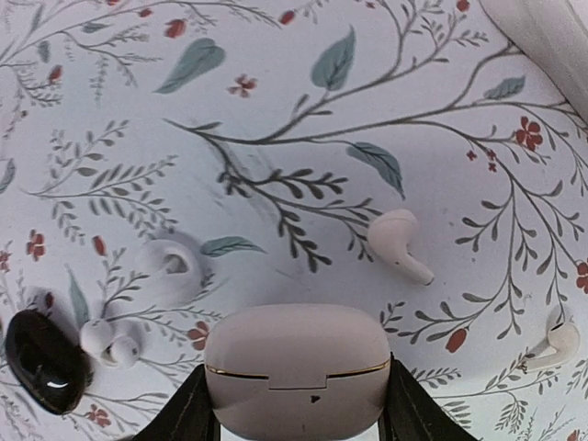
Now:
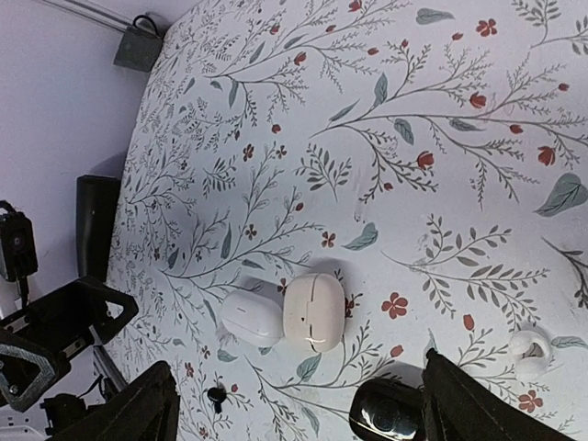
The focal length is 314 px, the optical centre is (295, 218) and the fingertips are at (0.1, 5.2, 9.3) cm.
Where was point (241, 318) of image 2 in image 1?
out of view
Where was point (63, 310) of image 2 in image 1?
out of view
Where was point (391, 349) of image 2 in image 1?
[45, 299]
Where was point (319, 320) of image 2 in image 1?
out of view
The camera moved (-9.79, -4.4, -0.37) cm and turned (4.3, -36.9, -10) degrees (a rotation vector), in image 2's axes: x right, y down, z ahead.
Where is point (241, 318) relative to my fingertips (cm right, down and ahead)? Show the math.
Match in image 1: out of view, so can't triangulate
Estimated depth ≈ 23.6 cm
Right of the camera ≈ -4.3 cm
Down from the camera ≈ 7.8 cm
Offset = (right, down, depth) - fingertips = (-4.3, 7.8, 23.6) - (0.1, 5.2, 9.3) = (-4.4, 2.6, 14.3) cm
Would the fingertips close on that exact spot? no
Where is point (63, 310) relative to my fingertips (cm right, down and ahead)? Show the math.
Match in image 1: out of view, so can't triangulate
Estimated depth ≈ 22.0 cm
Right of the camera ≈ -20.8 cm
Down from the camera ≈ 8.2 cm
Offset = (right, down, depth) - fingertips = (-20.8, 8.2, 22.0) - (0.1, 5.2, 9.3) = (-20.9, 3.0, 12.7) cm
Would the fingertips close on that exact spot? no
